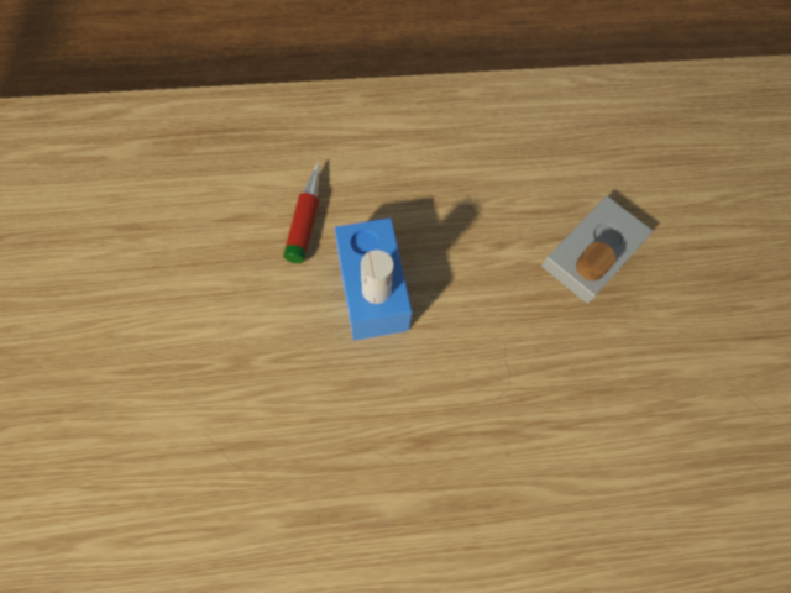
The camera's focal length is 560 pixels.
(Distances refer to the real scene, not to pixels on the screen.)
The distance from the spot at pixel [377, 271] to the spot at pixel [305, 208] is 4.7 inches.
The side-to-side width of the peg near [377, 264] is 0.8 inches.
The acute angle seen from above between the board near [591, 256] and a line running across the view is 46 deg.
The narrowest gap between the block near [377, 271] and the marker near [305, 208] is 0.9 inches.
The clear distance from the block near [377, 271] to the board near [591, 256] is 4.5 inches.
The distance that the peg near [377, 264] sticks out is 1.6 inches.
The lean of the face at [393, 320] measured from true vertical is 1 deg.
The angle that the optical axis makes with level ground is 68 deg.
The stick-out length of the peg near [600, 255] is 0.8 inches.
